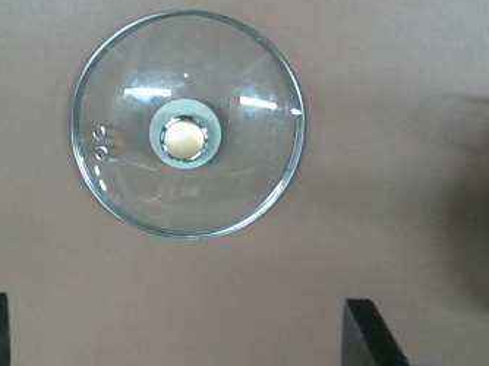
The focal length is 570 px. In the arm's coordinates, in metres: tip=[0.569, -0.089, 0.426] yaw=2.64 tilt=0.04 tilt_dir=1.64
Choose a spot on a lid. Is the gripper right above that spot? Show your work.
Lid: pixel (189, 114)
Going straight down, the gripper lands at: (194, 134)
Error right in the image ~ -0.004 m
Error up in the image ~ 0.017 m
Image right, in the arm's axes = (cos(yaw), sin(yaw)) = (cos(2.64), sin(2.64)) = (-0.877, 0.481)
Image up, in the arm's axes = (-sin(yaw), cos(yaw)) = (-0.481, -0.877)
Move = error right * image right + error up * image up = -0.004 * (-0.877, 0.481) + 0.017 * (-0.481, -0.877) = (-0.005, -0.017) m
Goal = tip + move = (0.569, -0.089) + (-0.005, -0.017) = (0.564, -0.106) m
Length of the move = sqrt((-0.005)**2 + (-0.017)**2) = 0.018 m
Lined up (within 0.02 m)? 0.018 < 0.02, so yes
